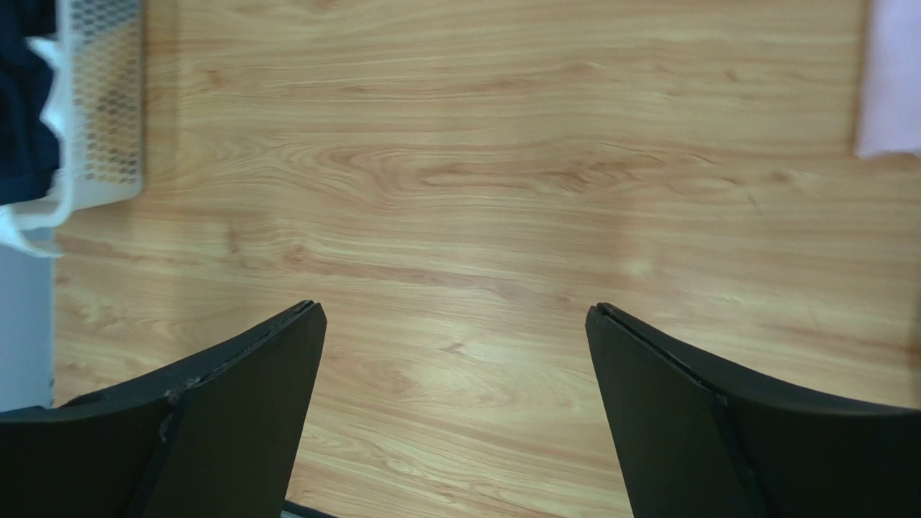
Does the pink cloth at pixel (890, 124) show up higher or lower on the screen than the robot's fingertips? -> Higher.
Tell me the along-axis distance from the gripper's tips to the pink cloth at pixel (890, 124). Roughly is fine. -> 187 millimeters.
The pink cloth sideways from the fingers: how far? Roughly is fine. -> Right 296 millimeters.
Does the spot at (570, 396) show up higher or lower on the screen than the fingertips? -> Lower.
